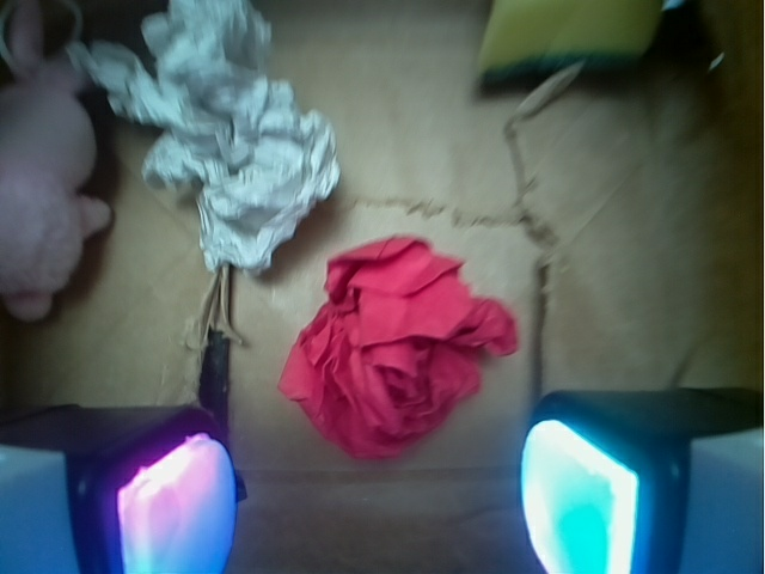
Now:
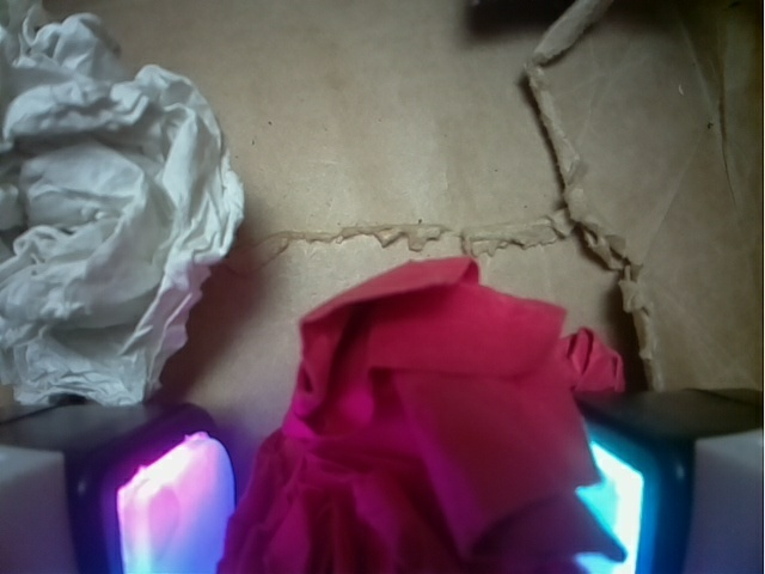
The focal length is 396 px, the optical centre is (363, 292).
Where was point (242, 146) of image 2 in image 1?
[337, 146]
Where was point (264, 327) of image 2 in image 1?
[335, 245]
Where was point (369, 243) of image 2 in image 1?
[399, 209]
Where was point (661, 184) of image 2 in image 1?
[592, 199]
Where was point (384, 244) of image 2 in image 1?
[408, 211]
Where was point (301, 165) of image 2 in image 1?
[369, 161]
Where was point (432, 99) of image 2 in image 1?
[449, 132]
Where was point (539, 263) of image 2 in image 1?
[499, 235]
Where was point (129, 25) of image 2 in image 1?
[282, 68]
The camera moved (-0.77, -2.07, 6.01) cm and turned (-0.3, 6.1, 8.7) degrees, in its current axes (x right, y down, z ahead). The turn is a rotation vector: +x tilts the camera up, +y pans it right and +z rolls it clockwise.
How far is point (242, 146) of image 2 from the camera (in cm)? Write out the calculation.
Same point in image 1: (337, 146)
Lens distortion: small
Corrected for the turn = (337, 146) rotated by (0.3, -6.1, -8.7) degrees = (272, 150)
Parallax in x = 272 − 242 = 30 px
Pixels from centre = 272 − 363 = -91 px
Depth = (focal length × move right − pixels from centre × move ahead) ÷ parallax = (396 × (-0.77) − (-91) × 6.01) ÷ 30 = (-304.92 − (-546.91)) ÷ 30 = 241.99 ÷ 30 = 8.1 cm
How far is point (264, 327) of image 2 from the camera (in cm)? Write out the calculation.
Same point in image 1: (335, 245)
Lens distortion: small
Corrected for the turn = (335, 245) rotated by (0.3, -6.1, -8.7) degrees = (285, 250)
Parallax in y = 250 − 327 = -77 px
Pixels from centre = 250 − 292 = -42 px
Depth = (focal length × move down − pixels from centre × move ahead) ÷ parallax = (396 × (-2.07) − (-42) × 6.01) ÷ (-77) = (-819.72 − (-252.42)) ÷ (-77) = -567.3 ÷ (-77) = 7.4 cm
